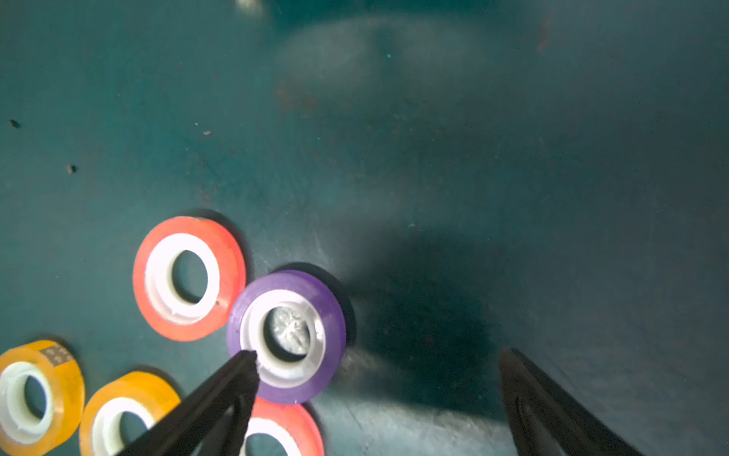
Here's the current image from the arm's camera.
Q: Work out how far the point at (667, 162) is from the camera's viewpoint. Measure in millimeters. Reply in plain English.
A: In this image, the depth of the point at (667, 162) is roughly 101 mm.
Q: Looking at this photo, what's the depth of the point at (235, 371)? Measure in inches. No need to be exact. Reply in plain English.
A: The camera is separated from the point at (235, 371) by 3 in.
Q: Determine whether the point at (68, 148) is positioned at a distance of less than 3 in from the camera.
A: no
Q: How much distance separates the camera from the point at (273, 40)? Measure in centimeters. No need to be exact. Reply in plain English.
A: Along the camera's viewing axis, the point at (273, 40) is 13 cm out.
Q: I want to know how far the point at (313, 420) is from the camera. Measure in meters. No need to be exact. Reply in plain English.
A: The distance between the lens and the point at (313, 420) is 0.12 m.
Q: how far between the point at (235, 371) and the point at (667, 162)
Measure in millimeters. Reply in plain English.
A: Going straight from the point at (235, 371) to the point at (667, 162) covers 175 mm.
